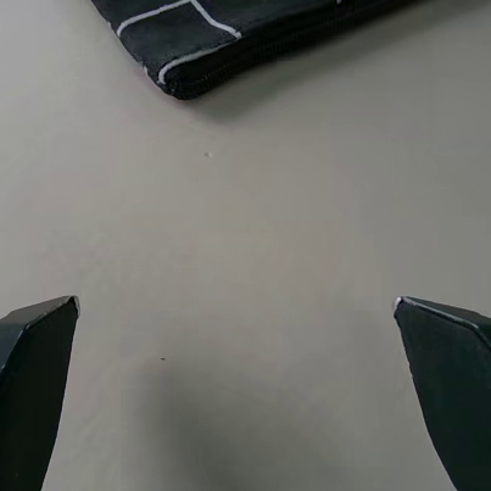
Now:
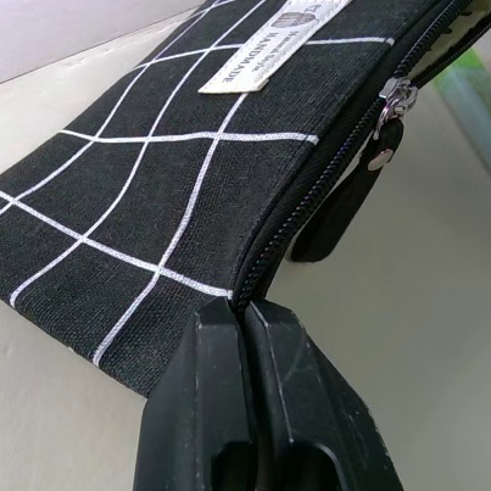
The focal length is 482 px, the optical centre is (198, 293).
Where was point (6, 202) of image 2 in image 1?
out of view
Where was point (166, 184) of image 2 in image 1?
out of view
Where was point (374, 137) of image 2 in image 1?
moved
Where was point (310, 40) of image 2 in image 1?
out of view
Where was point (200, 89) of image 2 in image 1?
out of view
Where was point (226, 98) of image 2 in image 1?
out of view
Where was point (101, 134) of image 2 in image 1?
out of view
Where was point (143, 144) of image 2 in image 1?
out of view
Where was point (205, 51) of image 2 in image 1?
out of view
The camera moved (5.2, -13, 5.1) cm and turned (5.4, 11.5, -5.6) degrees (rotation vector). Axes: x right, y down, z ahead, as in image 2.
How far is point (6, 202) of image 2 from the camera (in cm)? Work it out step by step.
In image 1: out of view, so can't triangulate
Depth by eye ≈ 17.6 cm
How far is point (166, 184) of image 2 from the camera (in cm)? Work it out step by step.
In image 1: out of view, so can't triangulate
Depth by eye ≈ 14.0 cm
